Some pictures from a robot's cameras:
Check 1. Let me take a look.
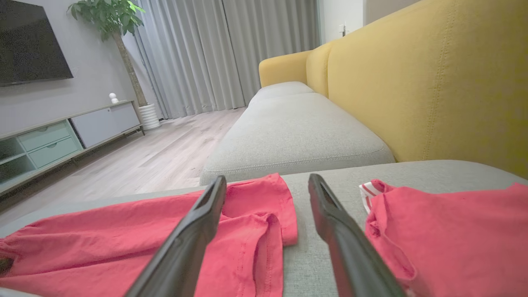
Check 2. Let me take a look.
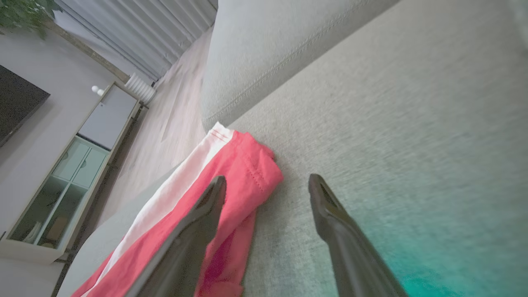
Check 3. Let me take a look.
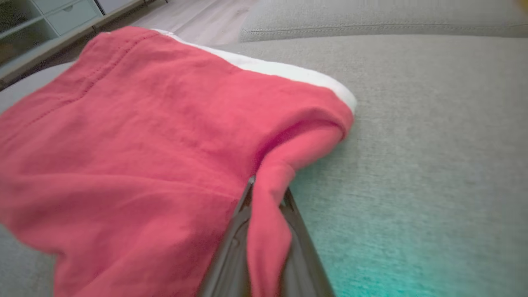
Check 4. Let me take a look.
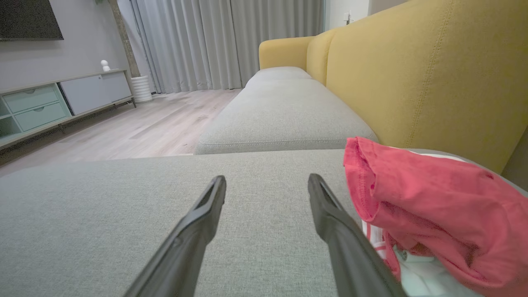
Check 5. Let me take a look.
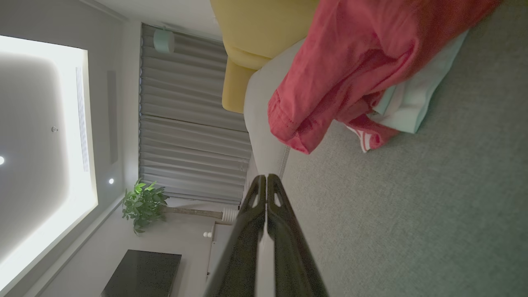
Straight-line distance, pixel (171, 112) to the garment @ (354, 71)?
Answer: 12.4 feet or so.
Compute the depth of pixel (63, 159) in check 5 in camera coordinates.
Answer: 8.0 feet.
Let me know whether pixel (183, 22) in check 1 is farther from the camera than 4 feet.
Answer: Yes
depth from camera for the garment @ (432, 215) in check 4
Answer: 0.5 feet or so.
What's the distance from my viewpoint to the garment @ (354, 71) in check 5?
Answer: Depth: 0.4 feet.
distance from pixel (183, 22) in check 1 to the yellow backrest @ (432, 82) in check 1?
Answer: My estimate is 12.1 feet.
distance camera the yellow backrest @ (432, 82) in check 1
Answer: The camera is 1.4 feet from the yellow backrest @ (432, 82) in check 1.
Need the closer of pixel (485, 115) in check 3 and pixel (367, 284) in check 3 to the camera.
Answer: Closer: pixel (367, 284) in check 3
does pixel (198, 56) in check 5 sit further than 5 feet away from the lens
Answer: Yes
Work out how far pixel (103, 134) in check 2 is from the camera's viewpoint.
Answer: Looks like 6.6 feet.
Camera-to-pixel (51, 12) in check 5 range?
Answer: Somewhere near 5.8 feet.
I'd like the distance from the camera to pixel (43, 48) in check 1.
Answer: Roughly 6.0 feet from the viewpoint.
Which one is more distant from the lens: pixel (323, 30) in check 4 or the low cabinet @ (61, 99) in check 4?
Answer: pixel (323, 30) in check 4
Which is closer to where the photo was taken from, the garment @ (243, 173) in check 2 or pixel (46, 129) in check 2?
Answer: The garment @ (243, 173) in check 2 is closer.
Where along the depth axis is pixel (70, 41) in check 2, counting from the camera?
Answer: Roughly 7.6 feet from the viewpoint.
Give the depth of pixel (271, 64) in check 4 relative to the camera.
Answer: The camera is 8.3 feet from pixel (271, 64) in check 4.
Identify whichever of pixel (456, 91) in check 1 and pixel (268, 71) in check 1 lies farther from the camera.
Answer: Pixel (268, 71) in check 1 is further away.
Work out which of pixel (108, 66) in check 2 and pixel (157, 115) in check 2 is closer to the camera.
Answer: The nearer one is pixel (157, 115) in check 2.
